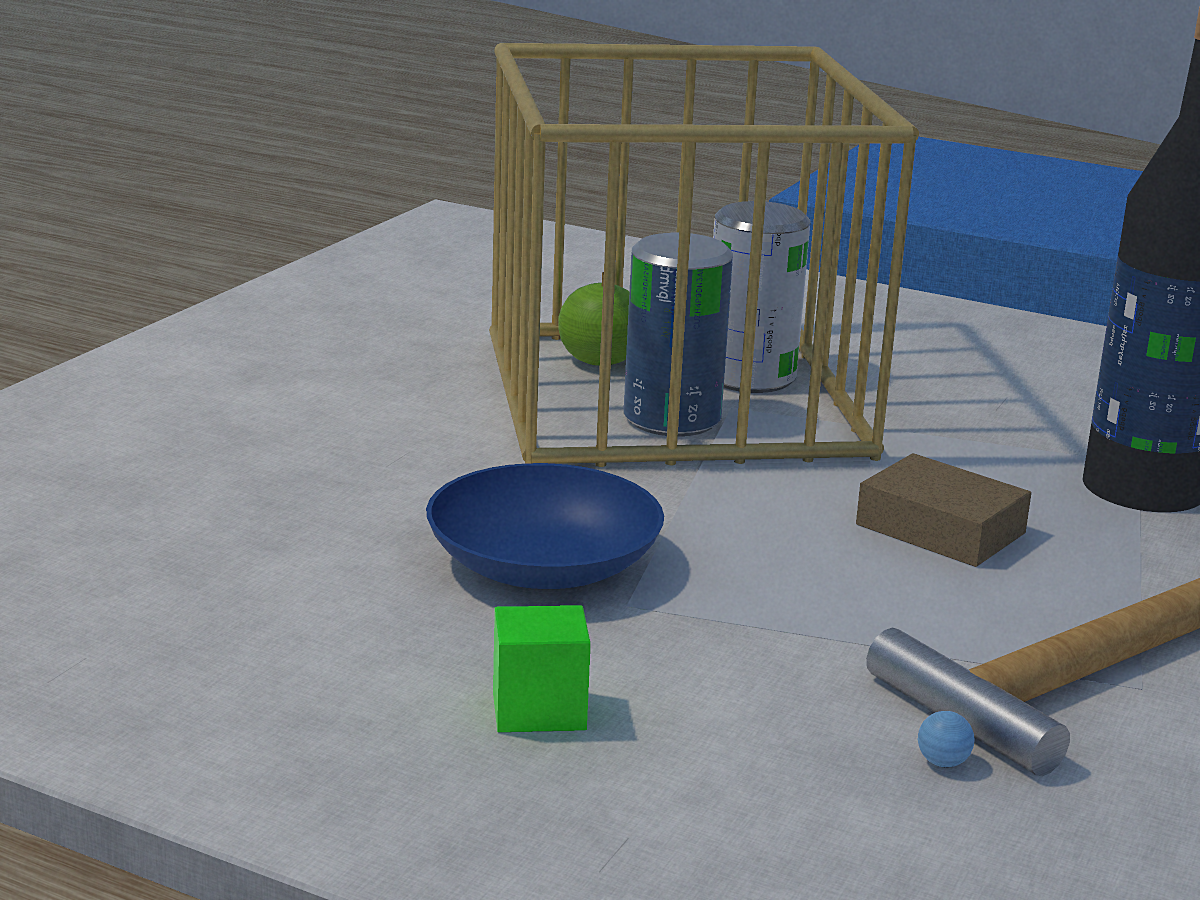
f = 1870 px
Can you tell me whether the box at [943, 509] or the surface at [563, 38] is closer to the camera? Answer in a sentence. The box at [943, 509] is in front.
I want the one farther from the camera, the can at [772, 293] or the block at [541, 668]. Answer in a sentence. The can is deeper.
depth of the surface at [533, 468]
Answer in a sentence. I'd say 110.7 cm.
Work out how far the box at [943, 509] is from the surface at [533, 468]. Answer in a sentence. My estimate is 24.0 cm.
